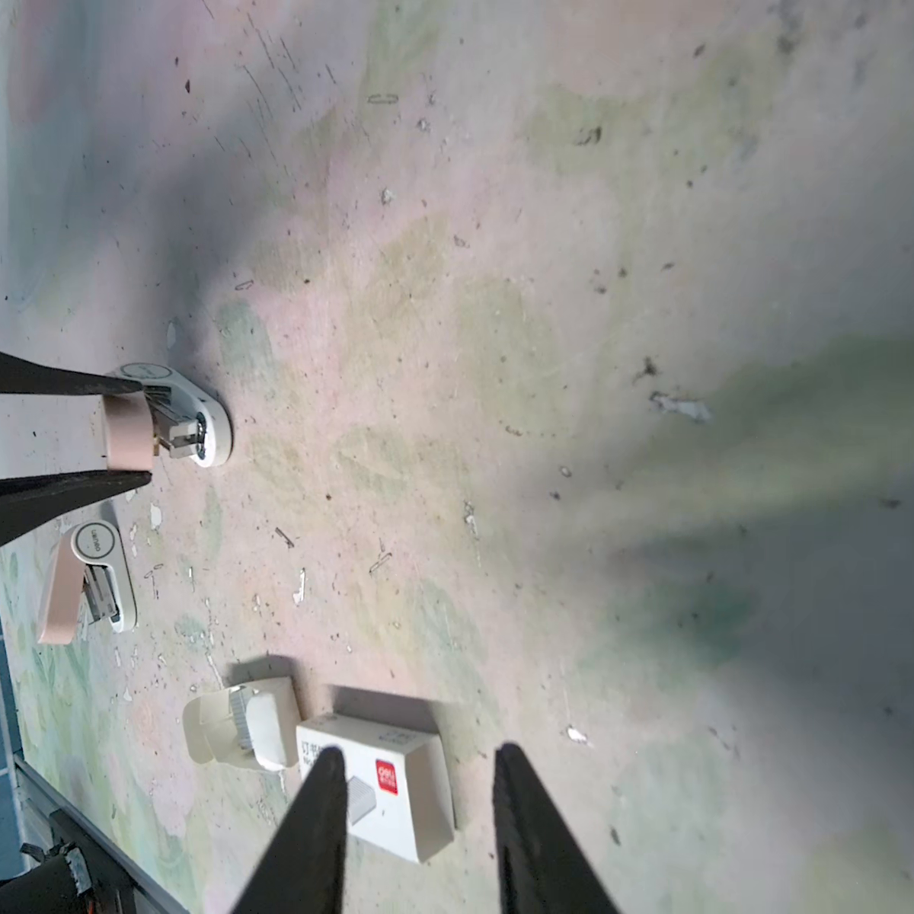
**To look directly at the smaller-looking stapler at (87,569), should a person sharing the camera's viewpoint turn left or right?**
left

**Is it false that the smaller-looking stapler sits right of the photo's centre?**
yes

